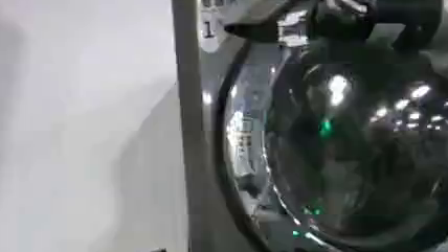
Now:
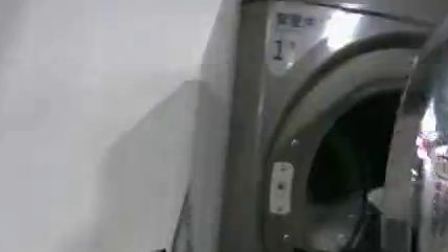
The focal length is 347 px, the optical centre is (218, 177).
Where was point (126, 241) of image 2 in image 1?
[144, 237]
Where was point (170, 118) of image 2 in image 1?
[164, 119]
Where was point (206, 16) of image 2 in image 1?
hidden
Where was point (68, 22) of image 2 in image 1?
[59, 52]
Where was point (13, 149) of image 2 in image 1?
[31, 173]
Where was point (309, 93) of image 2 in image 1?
[244, 62]
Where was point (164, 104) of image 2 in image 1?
[157, 106]
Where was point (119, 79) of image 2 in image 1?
[113, 93]
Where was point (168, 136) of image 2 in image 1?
[165, 135]
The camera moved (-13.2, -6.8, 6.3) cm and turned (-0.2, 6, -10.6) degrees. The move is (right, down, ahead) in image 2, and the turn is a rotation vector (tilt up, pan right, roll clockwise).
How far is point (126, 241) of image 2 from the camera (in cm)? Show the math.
Same point in image 1: (144, 237)
Lens distortion: small
Corrected for the turn = (144, 237) rotated by (0.2, -6, 10.6) degrees = (95, 219)
Parallax in x = 95 - 126 = -31 px
Pixels from centre = 95 - 218 = -123 px
Depth = (focal length × move right - pixels from centre × move ahead) / parallax = (347 × (-13.2) - (-123) × 6.3) / (-31) = (-4580.4 - (-774.9)) / (-31) = -3805.5 / (-31) = 122.8 cm
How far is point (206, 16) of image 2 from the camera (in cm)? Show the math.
Same point in image 1: hidden, so can't triangulate
Depth by eye ≈ 137.2 cm
